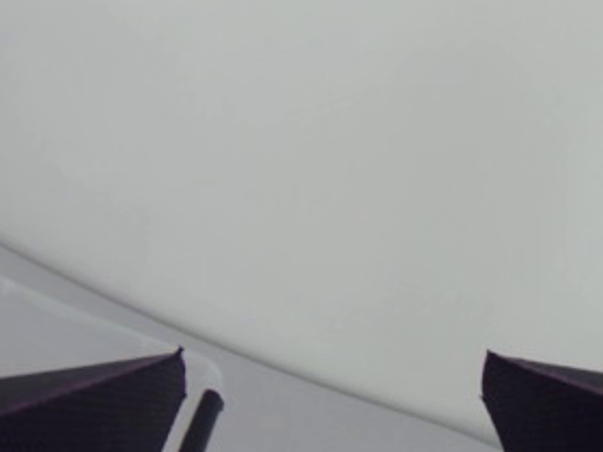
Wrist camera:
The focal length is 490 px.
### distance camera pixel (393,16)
530 mm

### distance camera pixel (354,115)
574 mm

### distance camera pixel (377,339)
649 mm

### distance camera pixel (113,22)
607 mm

